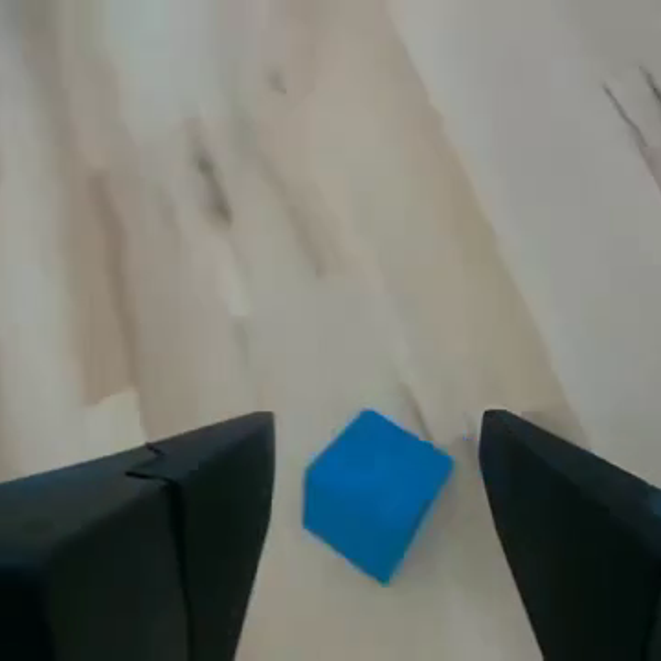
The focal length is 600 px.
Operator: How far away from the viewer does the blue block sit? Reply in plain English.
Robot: Approximately 157 mm.
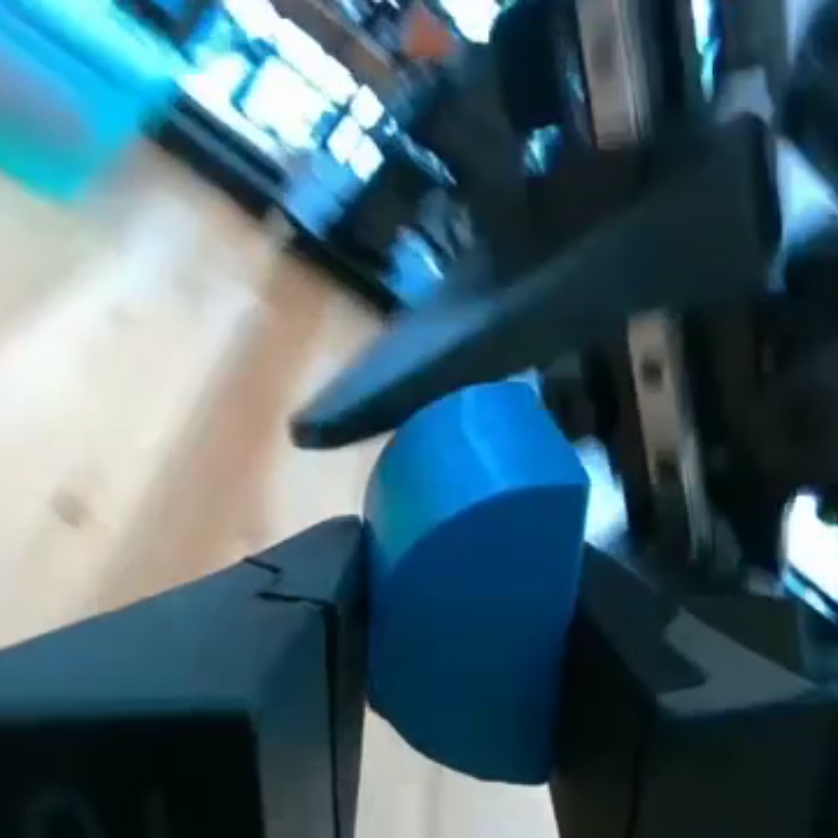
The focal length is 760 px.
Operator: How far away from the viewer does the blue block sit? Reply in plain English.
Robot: Approximately 76 mm.
